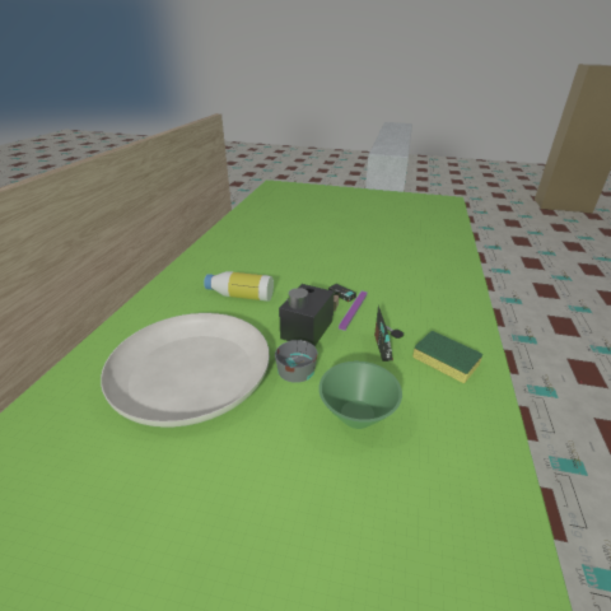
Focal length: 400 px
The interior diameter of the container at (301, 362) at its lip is 6 cm.
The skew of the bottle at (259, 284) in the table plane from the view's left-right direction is 12°.
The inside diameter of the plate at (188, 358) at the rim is 23 cm.
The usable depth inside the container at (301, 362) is 3 cm.
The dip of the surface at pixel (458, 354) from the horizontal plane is 0°.
